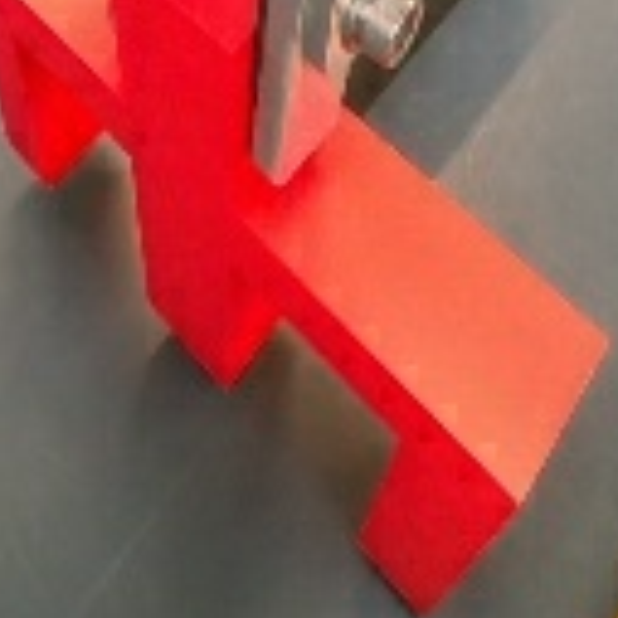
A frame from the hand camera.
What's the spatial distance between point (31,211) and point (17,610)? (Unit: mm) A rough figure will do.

92 millimeters

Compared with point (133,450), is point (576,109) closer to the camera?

no

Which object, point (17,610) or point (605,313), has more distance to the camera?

point (605,313)

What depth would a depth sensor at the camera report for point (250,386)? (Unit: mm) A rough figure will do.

215 millimeters

